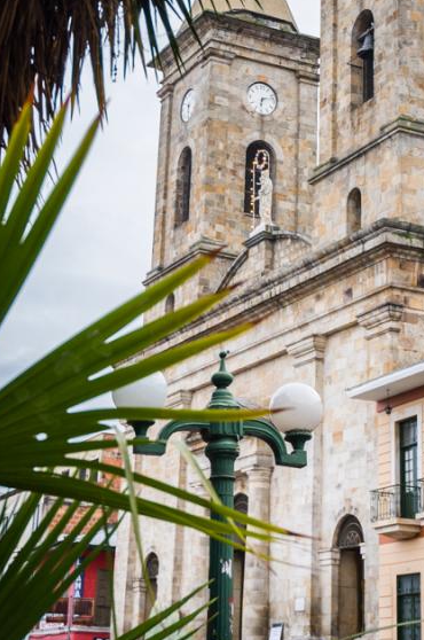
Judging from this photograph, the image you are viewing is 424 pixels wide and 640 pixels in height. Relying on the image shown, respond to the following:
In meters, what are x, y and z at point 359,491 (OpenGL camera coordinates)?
(3.16, -3.67, -26.41)

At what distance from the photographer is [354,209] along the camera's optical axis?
2982 cm

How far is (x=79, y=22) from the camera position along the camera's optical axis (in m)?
5.19

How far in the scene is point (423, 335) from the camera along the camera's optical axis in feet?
86.8

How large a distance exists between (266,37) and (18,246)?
40180 millimetres

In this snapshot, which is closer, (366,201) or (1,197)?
(1,197)

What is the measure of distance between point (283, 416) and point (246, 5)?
3729 centimetres

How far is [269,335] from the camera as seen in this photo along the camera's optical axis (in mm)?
31302

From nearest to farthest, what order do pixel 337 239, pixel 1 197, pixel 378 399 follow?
pixel 1 197 → pixel 378 399 → pixel 337 239

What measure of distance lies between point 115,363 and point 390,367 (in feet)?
79.3

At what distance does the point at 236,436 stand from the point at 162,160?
119 feet

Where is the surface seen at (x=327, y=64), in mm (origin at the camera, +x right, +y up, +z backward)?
(3055, 6760, -32187)

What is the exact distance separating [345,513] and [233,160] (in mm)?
16045

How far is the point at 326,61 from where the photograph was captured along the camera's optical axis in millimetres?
32276

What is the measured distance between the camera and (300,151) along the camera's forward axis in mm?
41056

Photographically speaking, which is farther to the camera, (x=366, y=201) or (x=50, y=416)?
(x=366, y=201)

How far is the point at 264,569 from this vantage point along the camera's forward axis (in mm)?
29210

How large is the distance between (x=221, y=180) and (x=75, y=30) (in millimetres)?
34079

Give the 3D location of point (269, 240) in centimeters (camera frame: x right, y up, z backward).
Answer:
(160, 221, -3386)

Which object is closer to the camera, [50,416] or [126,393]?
[50,416]

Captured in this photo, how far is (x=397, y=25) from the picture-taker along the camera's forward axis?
1147 inches

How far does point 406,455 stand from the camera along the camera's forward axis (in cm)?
2375

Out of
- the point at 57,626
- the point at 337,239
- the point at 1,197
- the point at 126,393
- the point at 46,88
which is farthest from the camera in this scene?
the point at 57,626
